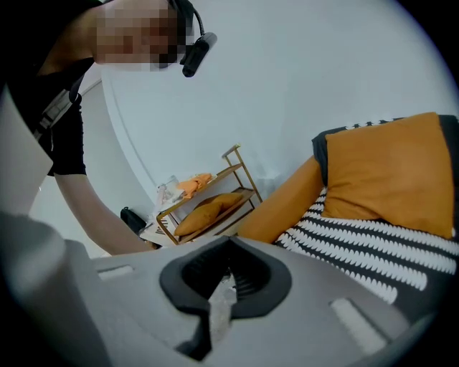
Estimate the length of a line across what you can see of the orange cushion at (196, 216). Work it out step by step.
True span ≈ 12.7 cm
Opposite edges: (193, 210), (202, 228)
Span in pixels = √((202 − 193)² + (228 − 210)²) = 20 px
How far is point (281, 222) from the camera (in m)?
0.377
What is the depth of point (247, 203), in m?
1.069
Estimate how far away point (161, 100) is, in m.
0.783
